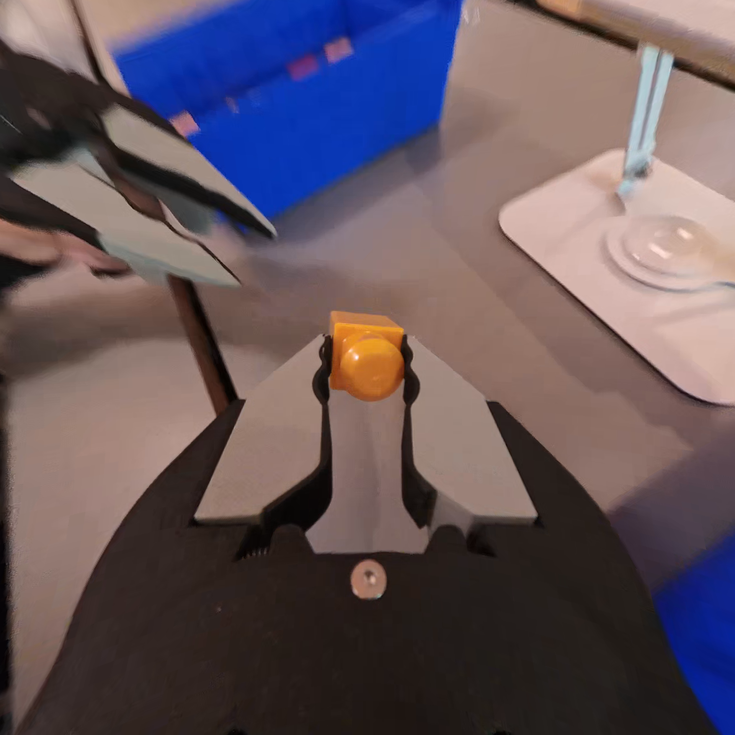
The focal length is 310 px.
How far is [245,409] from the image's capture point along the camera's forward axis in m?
0.090

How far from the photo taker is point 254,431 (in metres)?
0.083

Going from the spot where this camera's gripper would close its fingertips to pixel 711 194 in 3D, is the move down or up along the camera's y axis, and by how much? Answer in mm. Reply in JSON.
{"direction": "up", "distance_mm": 134}

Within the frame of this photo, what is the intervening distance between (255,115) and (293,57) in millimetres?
243

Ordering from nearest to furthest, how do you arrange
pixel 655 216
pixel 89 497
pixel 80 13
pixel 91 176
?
pixel 91 176
pixel 89 497
pixel 655 216
pixel 80 13

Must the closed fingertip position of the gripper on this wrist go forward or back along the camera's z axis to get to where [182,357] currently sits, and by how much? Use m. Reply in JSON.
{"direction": "forward", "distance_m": 0.111}

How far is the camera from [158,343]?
0.894 feet

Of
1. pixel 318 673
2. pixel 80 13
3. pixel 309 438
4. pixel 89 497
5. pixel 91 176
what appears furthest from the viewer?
pixel 80 13

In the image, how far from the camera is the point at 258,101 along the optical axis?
23.5 cm

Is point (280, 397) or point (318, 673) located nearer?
point (318, 673)

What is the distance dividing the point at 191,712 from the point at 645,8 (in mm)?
259

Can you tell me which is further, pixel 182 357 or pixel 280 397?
pixel 182 357

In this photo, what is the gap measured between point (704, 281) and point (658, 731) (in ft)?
1.007

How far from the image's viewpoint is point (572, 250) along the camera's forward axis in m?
0.260

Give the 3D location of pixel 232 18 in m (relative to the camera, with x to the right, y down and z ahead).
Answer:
(-0.148, -0.384, 0.339)

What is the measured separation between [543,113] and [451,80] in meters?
0.133

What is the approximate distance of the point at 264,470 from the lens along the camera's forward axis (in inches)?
2.84

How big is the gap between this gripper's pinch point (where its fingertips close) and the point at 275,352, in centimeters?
12.7

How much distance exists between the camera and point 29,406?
25.9cm

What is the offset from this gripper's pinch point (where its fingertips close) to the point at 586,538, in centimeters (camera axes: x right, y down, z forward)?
(4.3, 4.7, -9.3)

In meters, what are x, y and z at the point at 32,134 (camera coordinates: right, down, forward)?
(-0.161, -0.112, 0.148)

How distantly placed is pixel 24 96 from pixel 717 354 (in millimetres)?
428

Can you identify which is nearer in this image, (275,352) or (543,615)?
(543,615)

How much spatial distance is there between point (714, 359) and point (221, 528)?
0.304 m

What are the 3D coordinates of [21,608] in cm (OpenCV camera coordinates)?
(-22.0, 15.3, 19.6)

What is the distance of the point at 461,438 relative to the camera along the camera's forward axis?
8.1cm

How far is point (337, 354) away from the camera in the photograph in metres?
0.132
